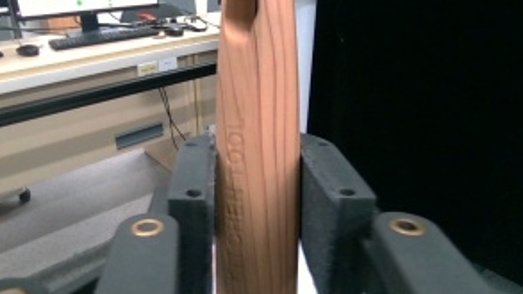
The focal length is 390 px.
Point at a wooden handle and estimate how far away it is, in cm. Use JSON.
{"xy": [257, 81], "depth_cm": 9.1}
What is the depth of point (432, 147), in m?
1.107
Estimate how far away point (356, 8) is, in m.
1.177
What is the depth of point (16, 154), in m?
1.302
